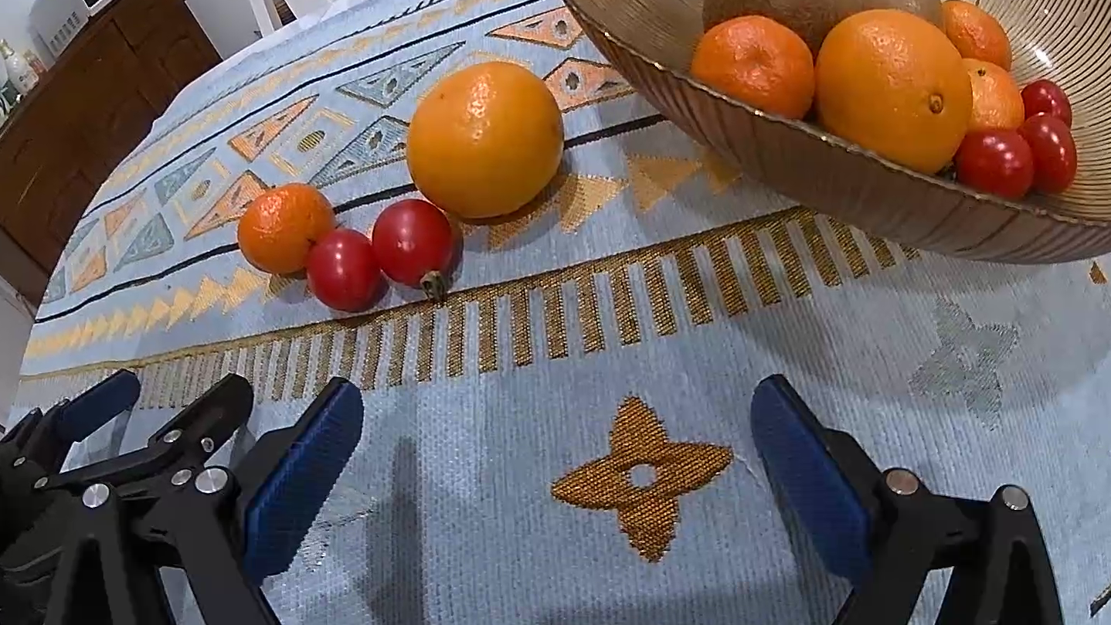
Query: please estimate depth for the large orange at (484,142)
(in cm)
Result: 14.3cm or so.
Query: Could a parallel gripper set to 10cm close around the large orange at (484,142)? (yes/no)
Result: yes
